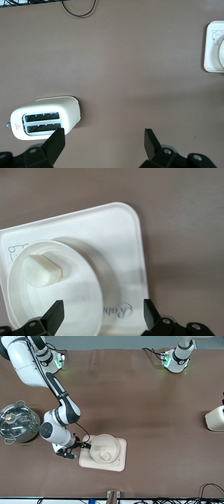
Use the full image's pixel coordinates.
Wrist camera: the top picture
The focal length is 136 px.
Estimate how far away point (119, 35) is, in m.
0.608
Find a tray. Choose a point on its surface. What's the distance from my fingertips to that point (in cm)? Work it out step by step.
Where the fingertips would meet: pixel (104, 136), depth ≈ 16.4 cm
Tray: pixel (210, 57), depth ≈ 60.1 cm
Ahead = object depth − fingertip depth = 60.1 − 16.4 = 43.7 cm
Right of the fingertips ≈ 44.7 cm
Down from the fingertips ≈ -18.6 cm
Straight-line distance = √(ahead² + right² + down²) = √(43.7² + 44.7² + (-18.6)²) = 65.2 cm
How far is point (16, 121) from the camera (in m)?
0.490
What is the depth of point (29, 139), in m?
0.502
